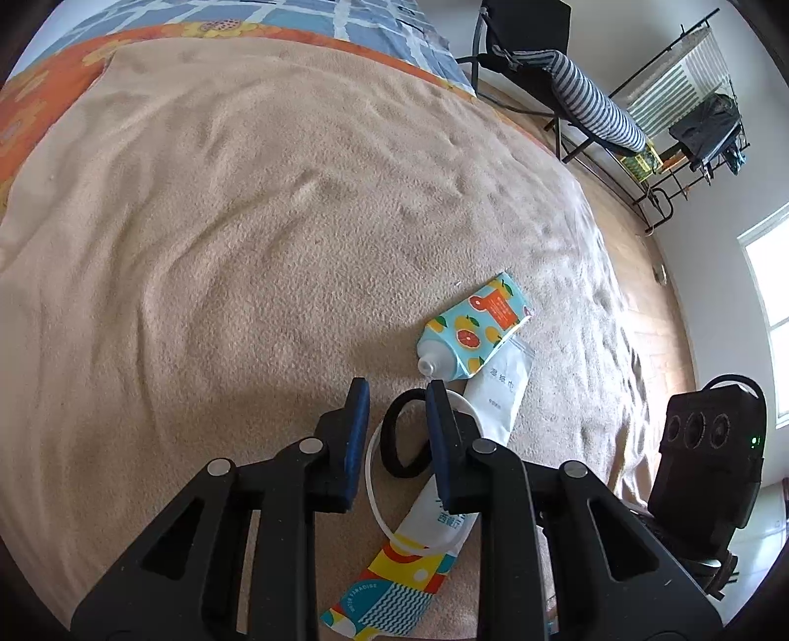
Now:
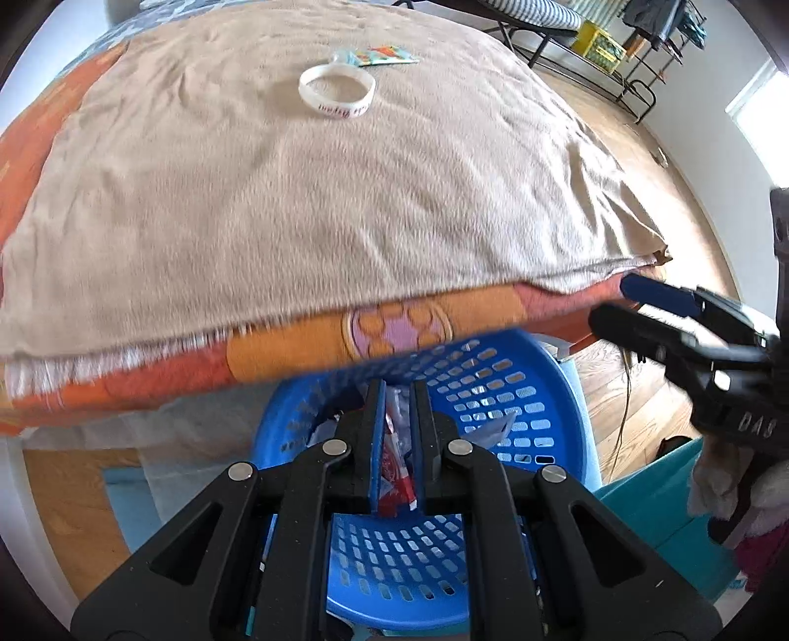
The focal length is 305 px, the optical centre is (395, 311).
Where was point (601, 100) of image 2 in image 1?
[620, 204]
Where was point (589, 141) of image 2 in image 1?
[634, 390]
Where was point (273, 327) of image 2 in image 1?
out of view
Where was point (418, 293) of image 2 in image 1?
out of view
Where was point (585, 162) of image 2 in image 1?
[624, 463]
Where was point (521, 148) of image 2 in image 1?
hidden
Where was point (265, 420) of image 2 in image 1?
out of view
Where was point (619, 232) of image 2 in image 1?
hidden
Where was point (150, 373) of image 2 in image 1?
out of view
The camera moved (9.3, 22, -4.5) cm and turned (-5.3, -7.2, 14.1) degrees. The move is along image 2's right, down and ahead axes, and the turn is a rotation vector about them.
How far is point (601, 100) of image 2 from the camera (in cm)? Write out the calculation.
In image 1: (620, 204)
Lens distortion: too large to triangulate
Depth: about 144.5 cm
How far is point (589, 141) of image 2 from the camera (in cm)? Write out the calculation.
In image 1: (634, 390)
Lens distortion: too large to triangulate
Depth: about 29.6 cm
